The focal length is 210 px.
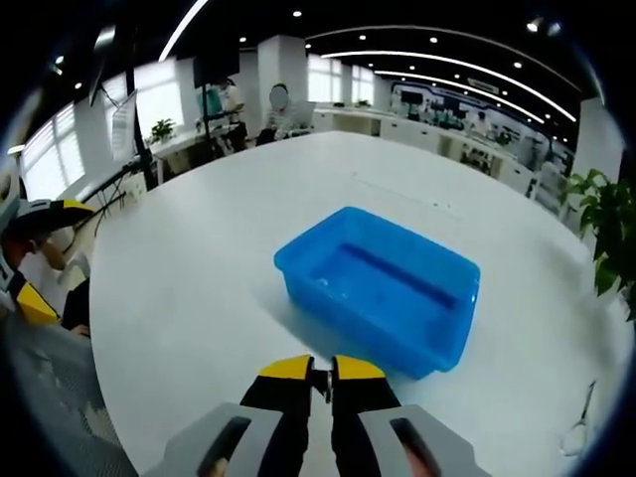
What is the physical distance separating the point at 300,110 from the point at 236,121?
725 mm

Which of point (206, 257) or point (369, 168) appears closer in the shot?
point (206, 257)

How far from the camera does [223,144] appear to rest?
1796mm

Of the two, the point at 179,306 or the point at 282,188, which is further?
the point at 282,188

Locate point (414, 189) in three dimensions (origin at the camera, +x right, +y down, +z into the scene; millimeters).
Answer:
(210, -147, 419)

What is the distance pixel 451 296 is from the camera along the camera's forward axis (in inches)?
7.69

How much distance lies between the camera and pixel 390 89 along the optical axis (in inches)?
182.56

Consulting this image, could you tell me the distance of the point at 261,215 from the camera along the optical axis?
0.327 meters

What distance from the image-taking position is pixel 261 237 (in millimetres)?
283

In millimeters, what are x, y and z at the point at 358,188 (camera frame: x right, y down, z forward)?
(76, -135, 406)

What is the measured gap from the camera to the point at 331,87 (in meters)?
4.194

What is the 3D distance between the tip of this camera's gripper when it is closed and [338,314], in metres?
0.040

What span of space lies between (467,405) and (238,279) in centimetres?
26.8

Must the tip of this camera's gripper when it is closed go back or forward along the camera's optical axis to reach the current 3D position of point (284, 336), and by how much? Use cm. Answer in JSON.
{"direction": "forward", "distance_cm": 5.1}

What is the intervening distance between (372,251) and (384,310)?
0.077 m

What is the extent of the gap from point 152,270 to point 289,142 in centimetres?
71.8

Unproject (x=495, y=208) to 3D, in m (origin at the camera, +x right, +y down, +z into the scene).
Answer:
(0.449, -0.121, 0.392)

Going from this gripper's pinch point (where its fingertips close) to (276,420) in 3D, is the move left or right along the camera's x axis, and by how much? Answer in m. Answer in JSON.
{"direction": "left", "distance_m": 0.017}

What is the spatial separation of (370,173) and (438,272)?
1.157ft

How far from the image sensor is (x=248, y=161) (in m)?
0.566

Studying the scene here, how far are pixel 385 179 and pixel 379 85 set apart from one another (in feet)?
21.057

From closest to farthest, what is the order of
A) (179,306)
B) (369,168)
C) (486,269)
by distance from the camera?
(179,306) < (486,269) < (369,168)

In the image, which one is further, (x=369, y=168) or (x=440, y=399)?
(x=369, y=168)

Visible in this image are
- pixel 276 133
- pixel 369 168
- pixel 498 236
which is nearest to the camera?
pixel 498 236

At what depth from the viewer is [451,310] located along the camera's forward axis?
0.188 metres

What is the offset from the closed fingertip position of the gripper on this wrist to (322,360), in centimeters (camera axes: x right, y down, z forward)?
(-0.2, 2.6, 3.5)

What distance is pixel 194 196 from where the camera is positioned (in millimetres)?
402
